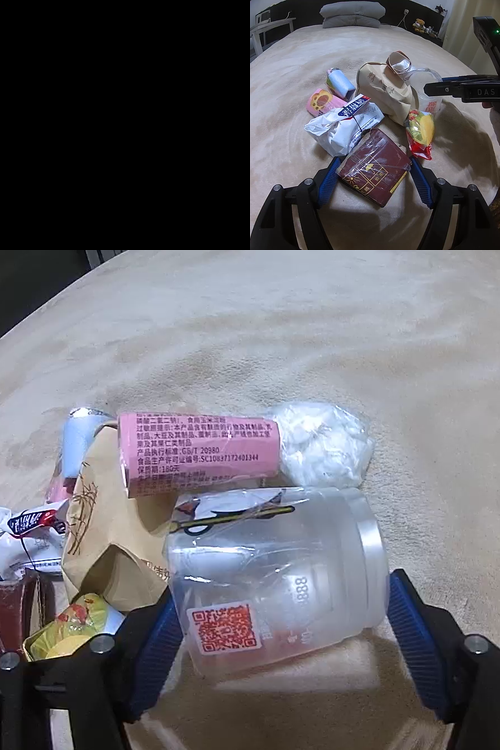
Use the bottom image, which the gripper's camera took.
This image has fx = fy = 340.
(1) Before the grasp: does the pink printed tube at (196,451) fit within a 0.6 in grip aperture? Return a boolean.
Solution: False
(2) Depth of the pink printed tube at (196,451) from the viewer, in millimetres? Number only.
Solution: 122
